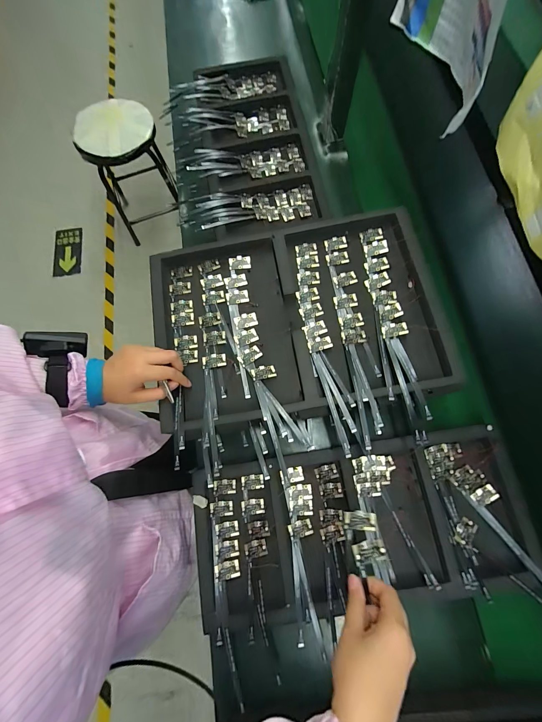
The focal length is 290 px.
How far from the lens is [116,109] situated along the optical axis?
109.9cm

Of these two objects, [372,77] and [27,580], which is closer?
[27,580]

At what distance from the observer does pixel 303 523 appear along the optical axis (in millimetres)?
450

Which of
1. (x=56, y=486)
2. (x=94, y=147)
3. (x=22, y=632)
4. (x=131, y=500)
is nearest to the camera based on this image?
(x=22, y=632)

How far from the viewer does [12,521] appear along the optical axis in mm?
184

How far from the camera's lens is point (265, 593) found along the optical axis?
16.71 inches

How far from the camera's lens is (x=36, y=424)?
22.7 centimetres

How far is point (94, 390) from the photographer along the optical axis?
1.319 feet

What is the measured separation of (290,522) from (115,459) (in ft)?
0.894

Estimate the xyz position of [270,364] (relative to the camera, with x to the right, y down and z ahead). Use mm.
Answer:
(-1, 5, 448)

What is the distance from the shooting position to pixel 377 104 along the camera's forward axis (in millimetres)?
578

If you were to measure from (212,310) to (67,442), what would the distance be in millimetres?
293

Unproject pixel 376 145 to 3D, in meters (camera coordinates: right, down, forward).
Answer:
(0.233, -0.475, 0.639)

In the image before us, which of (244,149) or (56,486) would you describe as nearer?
(56,486)

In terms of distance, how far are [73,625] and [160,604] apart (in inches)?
10.40

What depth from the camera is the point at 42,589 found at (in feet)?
0.583

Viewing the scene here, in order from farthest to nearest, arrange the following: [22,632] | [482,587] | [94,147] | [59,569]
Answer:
[94,147] > [482,587] > [59,569] > [22,632]

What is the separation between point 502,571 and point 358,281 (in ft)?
1.538

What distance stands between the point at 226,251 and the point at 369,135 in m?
0.449

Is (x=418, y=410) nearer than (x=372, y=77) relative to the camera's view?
Yes

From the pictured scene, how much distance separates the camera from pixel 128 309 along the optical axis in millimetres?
1598

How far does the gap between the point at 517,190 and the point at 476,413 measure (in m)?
0.322

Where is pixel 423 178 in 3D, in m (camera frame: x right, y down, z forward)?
(0.327, -0.390, 0.620)
